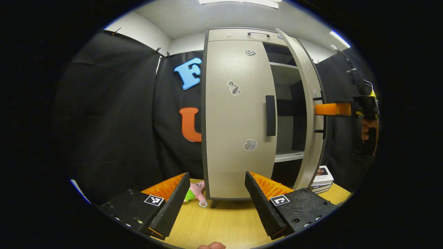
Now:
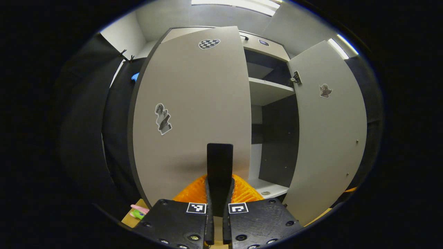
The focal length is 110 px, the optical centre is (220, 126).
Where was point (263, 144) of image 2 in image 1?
[293, 116]
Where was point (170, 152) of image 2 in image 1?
[239, 106]
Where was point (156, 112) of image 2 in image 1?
[228, 84]
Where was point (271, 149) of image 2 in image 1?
[298, 118]
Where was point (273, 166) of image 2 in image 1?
[301, 132]
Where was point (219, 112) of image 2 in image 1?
[264, 85]
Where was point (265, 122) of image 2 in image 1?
[293, 98]
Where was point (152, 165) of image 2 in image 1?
[227, 115]
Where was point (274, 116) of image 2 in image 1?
[299, 93]
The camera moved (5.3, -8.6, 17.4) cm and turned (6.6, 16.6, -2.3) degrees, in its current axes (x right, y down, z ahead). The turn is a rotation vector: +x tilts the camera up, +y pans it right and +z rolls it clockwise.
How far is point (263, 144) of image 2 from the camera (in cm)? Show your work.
Match in image 1: (293, 116)
Lens distortion: too large to triangulate
Depth: about 53.2 cm
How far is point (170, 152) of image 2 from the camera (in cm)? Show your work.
Match in image 1: (239, 106)
Lens distortion: too large to triangulate
Depth: about 18.3 cm
